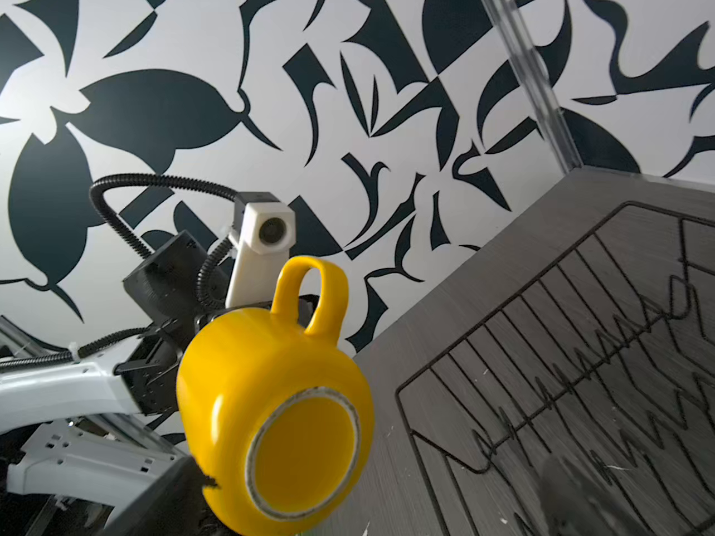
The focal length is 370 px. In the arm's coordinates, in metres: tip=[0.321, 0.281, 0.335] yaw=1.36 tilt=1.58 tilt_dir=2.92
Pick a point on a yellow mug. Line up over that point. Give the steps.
Yellow mug: pixel (276, 404)
Where the gripper would land: below the picture
Gap right in the picture ≈ -0.046 m
Gap up in the picture ≈ 0.048 m
Picture right, in the arm's axes = (cos(yaw), sin(yaw)) = (cos(1.36), sin(1.36)) = (0.209, 0.978)
Picture up, in the arm's axes = (-sin(yaw), cos(yaw)) = (-0.978, 0.209)
Move = gap right × picture right + gap up × picture up = -0.046 × (0.209, 0.978) + 0.048 × (-0.978, 0.209) = (-0.057, -0.035) m
Goal = tip + move = (0.321, 0.281) + (-0.057, -0.035) = (0.264, 0.246) m
Distance to move = √((-0.057)² + (-0.035)²) = 0.067 m
Lined up before the move (within 0.02 m)? 0.067 ≥ 0.02, so no
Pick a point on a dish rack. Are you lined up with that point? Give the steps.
Dish rack: pixel (617, 369)
Where the gripper would land: below the picture
Gap right in the picture ≈ 0.117 m
Gap up in the picture ≈ 0.252 m
Picture right, in the arm's axes = (cos(yaw), sin(yaw)) = (cos(1.36), sin(1.36)) = (0.209, 0.978)
Picture up, in the arm's axes = (-sin(yaw), cos(yaw)) = (-0.978, 0.209)
Move = gap right × picture right + gap up × picture up = 0.117 × (0.209, 0.978) + 0.252 × (-0.978, 0.209) = (-0.222, 0.167) m
Goal = tip + move = (0.321, 0.281) + (-0.222, 0.167) = (0.099, 0.448) m
Distance to move = √((-0.222)² + 0.167²) = 0.278 m
Lined up (within 0.02 m)? 0.278 ≥ 0.02, so no
